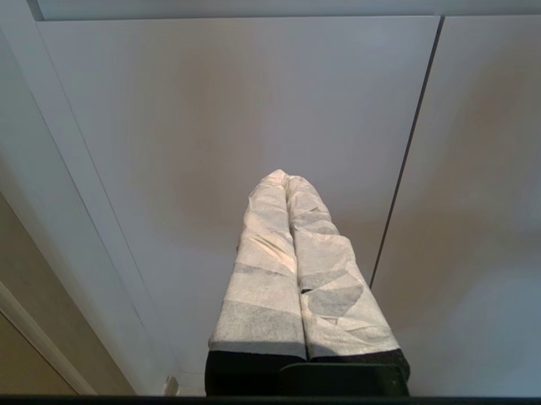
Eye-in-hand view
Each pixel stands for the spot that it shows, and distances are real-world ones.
Question: Please give distance of the spot at pixel (x=397, y=166) from the spot at pixel (x=147, y=216). Round it. Tell me briefly.
Answer: Somewhere around 38 cm.

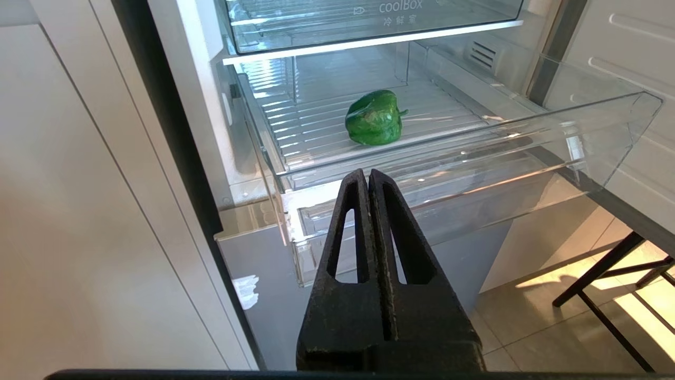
Question: Please give distance of the spot at pixel (x=572, y=28) from the spot at pixel (x=156, y=18). Round it. Tell me briefly.
Answer: Somewhere around 52 cm.

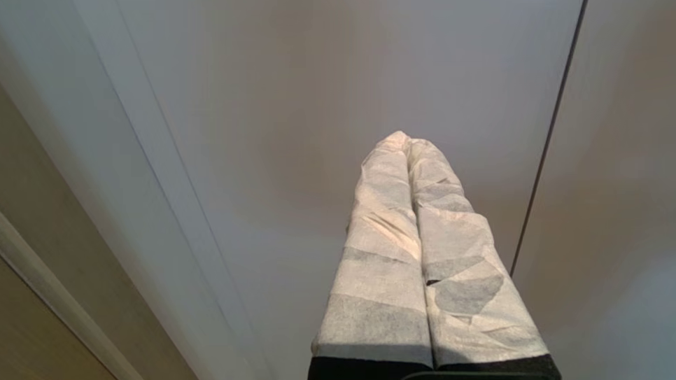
Question: Please give distance of the spot at pixel (x=111, y=327) from the spot at pixel (x=299, y=136). Round it. Tell me briefly.
Answer: Somewhere around 35 cm.

